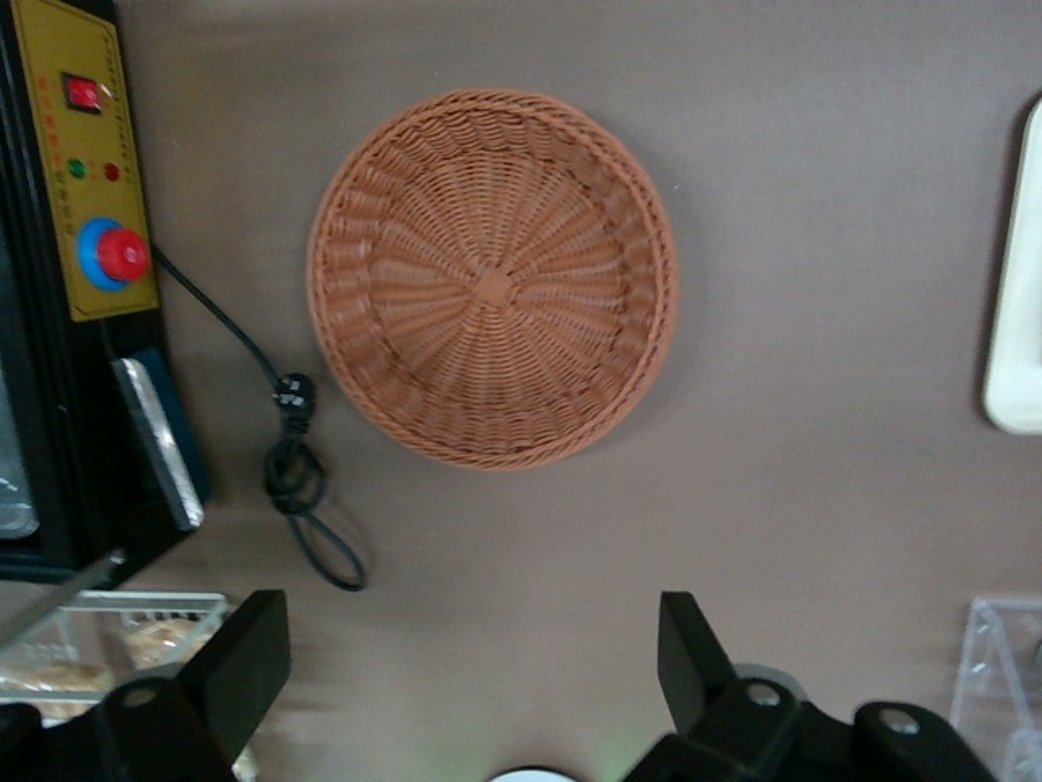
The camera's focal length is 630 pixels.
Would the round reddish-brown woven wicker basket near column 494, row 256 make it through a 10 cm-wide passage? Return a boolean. False
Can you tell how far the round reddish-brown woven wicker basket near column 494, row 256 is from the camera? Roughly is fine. Approx. 52 cm.
